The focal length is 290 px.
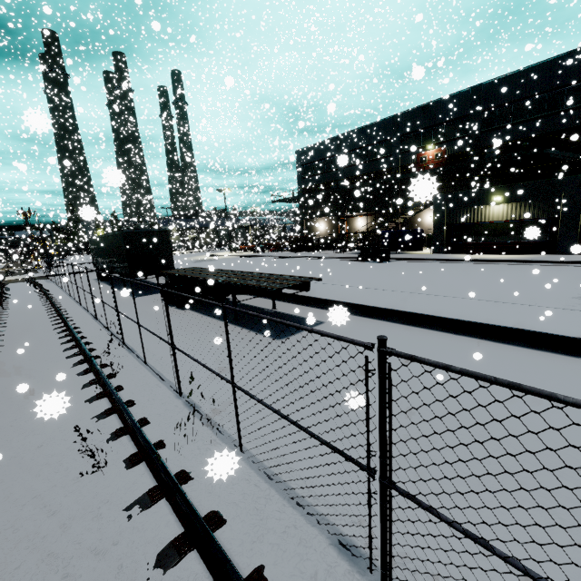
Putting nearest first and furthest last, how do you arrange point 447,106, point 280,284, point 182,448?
point 182,448 → point 280,284 → point 447,106

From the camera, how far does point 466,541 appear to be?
2689mm

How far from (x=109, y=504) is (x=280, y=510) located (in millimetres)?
1928

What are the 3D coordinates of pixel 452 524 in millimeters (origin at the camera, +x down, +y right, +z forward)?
(1445, 1002, 1796)

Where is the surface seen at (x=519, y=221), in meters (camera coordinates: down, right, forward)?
(-4.95, 16.34, 20.70)

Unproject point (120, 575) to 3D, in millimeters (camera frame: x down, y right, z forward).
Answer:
(2455, -1468, 2506)

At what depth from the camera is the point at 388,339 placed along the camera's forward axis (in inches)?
331

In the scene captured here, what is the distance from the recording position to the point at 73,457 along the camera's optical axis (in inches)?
157

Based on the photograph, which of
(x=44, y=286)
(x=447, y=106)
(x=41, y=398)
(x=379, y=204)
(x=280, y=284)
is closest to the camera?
(x=41, y=398)

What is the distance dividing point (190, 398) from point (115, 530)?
2.47 metres

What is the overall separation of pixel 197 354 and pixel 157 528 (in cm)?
483

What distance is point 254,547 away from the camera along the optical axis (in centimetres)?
264

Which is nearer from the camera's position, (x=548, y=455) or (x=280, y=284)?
(x=548, y=455)

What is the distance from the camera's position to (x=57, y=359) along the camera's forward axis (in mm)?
7520

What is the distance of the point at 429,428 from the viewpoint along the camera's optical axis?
4.55 m

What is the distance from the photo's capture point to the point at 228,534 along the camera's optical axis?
2.77 m

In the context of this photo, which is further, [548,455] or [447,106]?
[447,106]

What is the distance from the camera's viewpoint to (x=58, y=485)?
3.53m

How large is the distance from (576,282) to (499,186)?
11.3 m

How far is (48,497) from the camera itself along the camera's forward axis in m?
3.36

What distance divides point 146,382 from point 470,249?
82.0 ft

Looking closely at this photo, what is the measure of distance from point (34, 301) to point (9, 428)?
1489 cm
